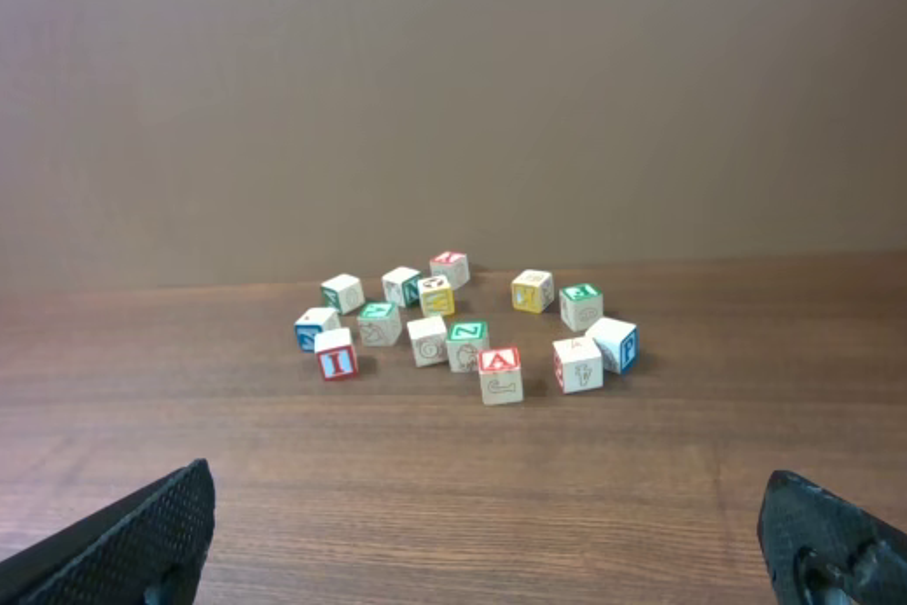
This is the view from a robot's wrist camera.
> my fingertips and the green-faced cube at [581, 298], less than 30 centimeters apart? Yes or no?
No
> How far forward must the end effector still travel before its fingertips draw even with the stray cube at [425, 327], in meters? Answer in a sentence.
Measured along the approach axis, the fingertips are short of the stray cube at [425, 327] by 0.352 meters.
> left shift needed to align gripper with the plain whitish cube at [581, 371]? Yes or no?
No
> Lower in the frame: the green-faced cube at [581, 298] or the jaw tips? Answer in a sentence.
The jaw tips are lower in the frame.
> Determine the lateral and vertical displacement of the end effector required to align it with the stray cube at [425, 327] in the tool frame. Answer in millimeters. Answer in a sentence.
Aligning the claw with the stray cube at [425, 327] in gripper coordinates takes 54 millimeters to the left and 158 millimeters down.
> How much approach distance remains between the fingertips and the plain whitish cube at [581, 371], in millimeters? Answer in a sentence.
The plain whitish cube at [581, 371] lies ahead of the gripper tips, along the gripper axis, by 282 millimeters.
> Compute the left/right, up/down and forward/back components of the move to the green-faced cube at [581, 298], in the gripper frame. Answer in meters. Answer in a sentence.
The fingertips will meet the green-faced cube at [581, 298] after a gripper-frame move of 0.079 meters to the right, 0.142 meters down and 0.377 meters forward.
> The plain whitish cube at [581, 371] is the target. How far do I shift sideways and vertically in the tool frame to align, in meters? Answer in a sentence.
To line the gripper up with the plain whitish cube at [581, 371] in its own frame, it should move 0.067 meters to the right and 0.156 meters down.
